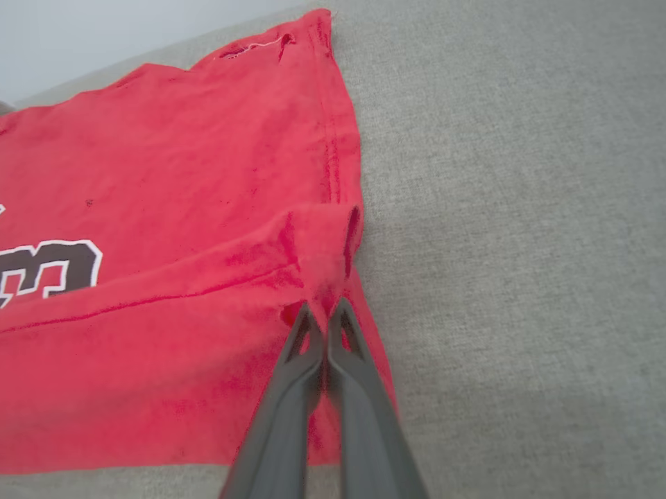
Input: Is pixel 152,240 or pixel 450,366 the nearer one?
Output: Pixel 450,366
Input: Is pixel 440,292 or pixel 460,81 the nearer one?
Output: Pixel 440,292
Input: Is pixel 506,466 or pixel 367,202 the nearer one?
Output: Pixel 506,466
